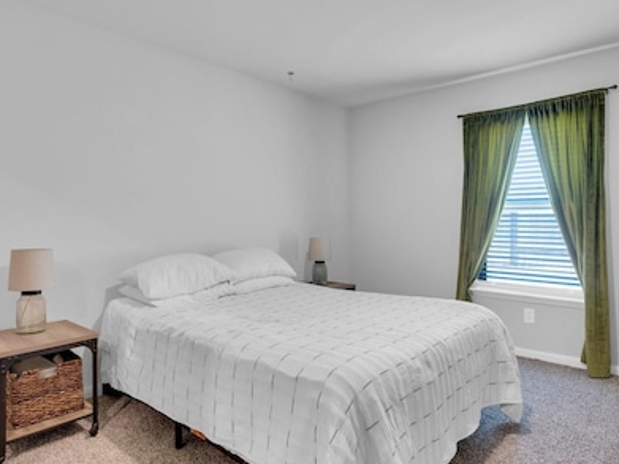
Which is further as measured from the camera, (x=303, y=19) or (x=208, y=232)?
(x=208, y=232)

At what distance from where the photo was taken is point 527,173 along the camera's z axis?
4002 millimetres

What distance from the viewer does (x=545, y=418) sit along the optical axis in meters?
2.80

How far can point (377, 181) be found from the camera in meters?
4.86

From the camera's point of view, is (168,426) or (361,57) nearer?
(168,426)

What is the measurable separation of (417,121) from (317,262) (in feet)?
5.91

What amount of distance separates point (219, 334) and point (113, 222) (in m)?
1.41

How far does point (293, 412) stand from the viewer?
5.43ft

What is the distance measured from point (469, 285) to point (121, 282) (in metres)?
3.09

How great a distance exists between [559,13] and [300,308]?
8.32 feet

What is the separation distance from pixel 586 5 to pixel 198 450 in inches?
138

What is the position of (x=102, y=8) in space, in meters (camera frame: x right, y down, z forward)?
(-1.33, -1.42, 2.61)

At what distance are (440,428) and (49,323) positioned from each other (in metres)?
2.25

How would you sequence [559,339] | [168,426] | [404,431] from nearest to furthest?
[404,431]
[168,426]
[559,339]

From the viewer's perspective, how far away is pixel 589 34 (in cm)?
328

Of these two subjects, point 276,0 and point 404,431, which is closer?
point 404,431

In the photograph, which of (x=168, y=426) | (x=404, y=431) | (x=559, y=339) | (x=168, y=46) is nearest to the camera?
(x=404, y=431)

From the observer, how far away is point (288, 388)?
5.52 feet

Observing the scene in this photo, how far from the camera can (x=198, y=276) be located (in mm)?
2954

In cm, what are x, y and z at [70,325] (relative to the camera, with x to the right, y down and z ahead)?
(-145, 56, 250)

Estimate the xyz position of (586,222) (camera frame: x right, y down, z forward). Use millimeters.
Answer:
(2145, -78, 3611)

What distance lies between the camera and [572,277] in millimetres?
3841

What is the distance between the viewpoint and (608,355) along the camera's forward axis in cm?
353
